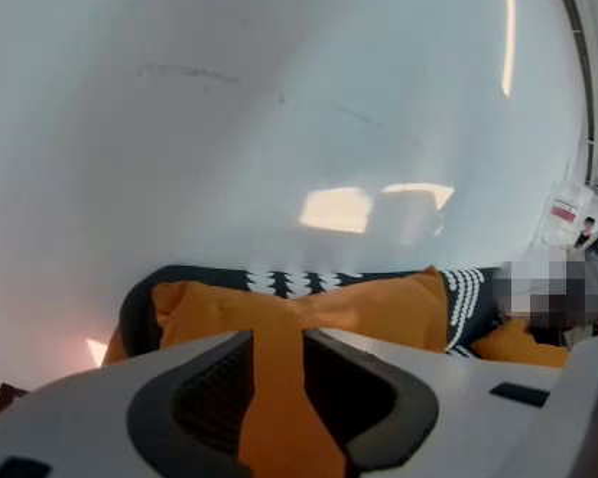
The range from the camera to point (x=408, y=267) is 55.0 cm.
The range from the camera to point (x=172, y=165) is 25.1 cm.
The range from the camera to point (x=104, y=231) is 24.4 cm.
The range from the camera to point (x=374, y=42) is 27.3 cm.
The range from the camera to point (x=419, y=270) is 57.9 cm.
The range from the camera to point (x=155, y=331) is 25.4 cm.
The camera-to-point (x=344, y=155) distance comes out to 34.6 cm.
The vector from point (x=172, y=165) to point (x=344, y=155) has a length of 26.5 cm.
